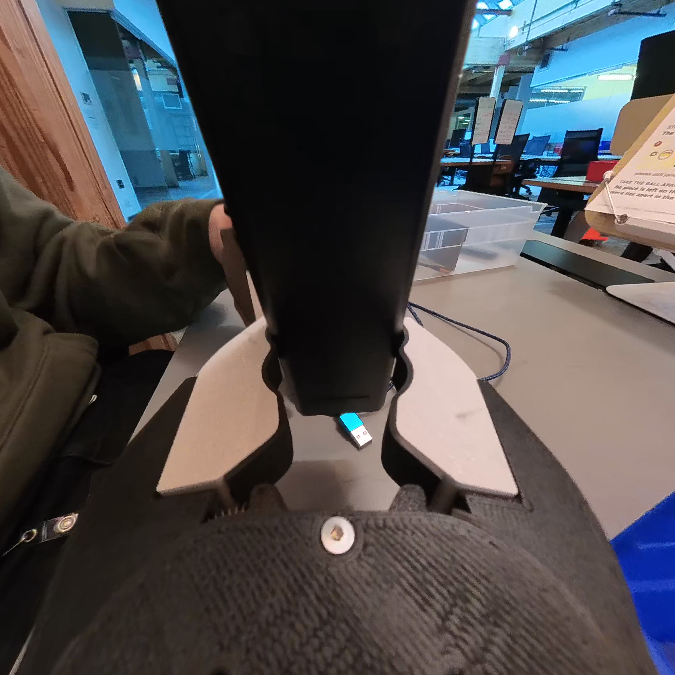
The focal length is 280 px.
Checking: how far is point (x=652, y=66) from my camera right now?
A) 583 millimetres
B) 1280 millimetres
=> B
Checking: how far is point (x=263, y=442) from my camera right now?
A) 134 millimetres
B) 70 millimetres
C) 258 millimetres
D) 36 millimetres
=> B
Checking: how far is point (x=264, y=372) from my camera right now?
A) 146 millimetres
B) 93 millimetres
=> B
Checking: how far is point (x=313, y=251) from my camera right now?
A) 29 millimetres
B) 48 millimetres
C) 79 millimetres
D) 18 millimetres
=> C
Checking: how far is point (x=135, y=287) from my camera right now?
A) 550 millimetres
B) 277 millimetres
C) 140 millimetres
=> B
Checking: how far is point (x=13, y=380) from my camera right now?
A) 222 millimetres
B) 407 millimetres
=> A
